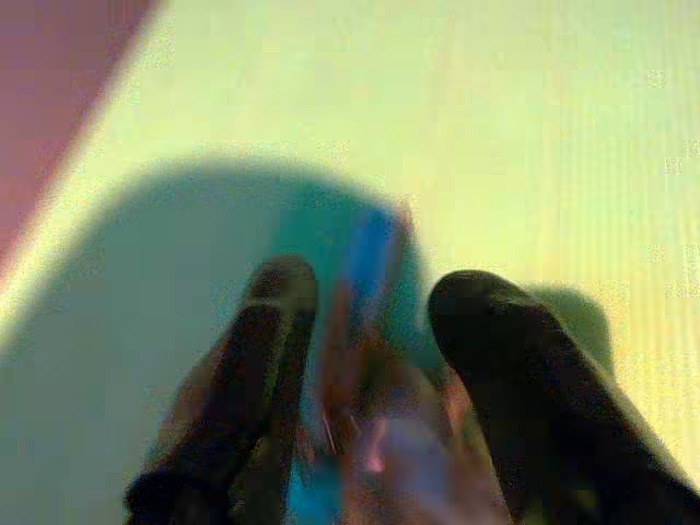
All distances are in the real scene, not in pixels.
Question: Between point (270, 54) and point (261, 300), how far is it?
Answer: ~20.0 cm

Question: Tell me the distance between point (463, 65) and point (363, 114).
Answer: ~5.2 cm

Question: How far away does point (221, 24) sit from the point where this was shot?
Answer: ~25.8 cm

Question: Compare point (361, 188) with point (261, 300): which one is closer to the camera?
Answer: point (261, 300)

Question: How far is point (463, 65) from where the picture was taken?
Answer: ~20.4 cm

